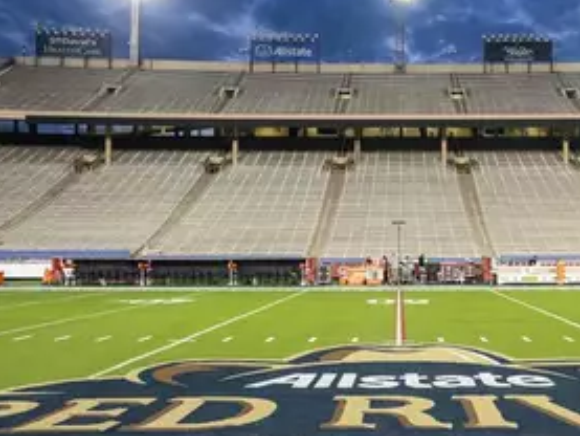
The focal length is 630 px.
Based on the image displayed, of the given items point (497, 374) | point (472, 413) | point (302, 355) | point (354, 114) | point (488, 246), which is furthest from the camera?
point (354, 114)

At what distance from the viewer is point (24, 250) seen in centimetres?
4445

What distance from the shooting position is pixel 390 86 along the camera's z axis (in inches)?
2458

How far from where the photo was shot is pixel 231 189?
172 feet

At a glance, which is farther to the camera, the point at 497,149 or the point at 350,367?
the point at 497,149

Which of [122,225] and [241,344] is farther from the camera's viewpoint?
[122,225]

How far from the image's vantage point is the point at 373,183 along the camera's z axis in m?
52.2

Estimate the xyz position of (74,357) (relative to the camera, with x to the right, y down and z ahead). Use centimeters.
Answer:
(-369, 247, 1194)

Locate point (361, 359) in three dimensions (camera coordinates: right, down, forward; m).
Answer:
(1.24, 2.40, 10.59)

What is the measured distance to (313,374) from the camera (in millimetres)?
9393

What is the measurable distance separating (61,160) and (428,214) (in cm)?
3290

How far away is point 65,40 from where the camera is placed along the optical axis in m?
70.4

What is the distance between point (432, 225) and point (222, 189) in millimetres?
17529

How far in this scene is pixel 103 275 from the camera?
1577 inches

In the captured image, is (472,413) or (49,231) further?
(49,231)

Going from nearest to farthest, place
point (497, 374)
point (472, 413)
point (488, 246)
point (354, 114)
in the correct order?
point (472, 413), point (497, 374), point (488, 246), point (354, 114)

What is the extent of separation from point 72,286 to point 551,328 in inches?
1195

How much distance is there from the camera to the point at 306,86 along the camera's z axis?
209 feet

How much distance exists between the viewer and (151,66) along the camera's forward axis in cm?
6917

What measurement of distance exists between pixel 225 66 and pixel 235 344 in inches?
2368

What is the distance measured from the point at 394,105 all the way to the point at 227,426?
53.8m

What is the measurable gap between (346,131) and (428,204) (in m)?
14.8

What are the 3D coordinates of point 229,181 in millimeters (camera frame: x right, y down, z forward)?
(-4664, -2995, 54027)
